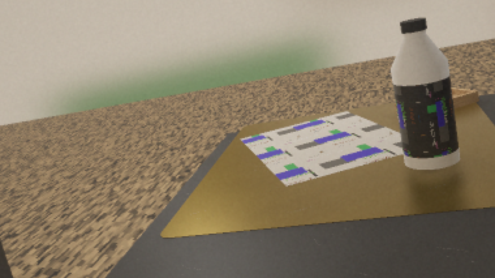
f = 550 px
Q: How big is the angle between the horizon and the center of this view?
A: ~15°.
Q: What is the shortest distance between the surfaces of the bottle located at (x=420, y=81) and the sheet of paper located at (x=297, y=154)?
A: ~16 mm.
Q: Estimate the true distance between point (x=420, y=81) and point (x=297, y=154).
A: ~250 mm.
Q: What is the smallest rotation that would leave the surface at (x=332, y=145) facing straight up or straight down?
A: ~0°.
